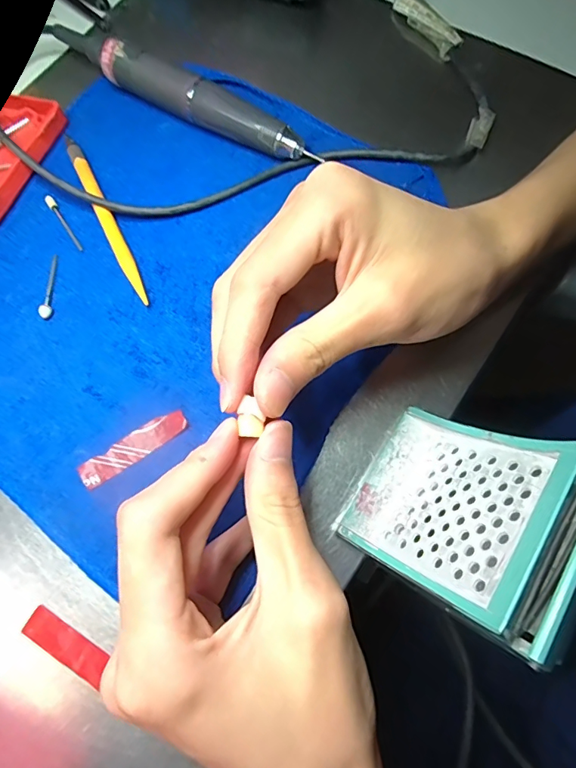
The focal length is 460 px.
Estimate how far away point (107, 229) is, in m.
0.28
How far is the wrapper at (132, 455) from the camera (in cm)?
23.6
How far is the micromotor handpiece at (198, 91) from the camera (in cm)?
29.4
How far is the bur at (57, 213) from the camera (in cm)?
28.0
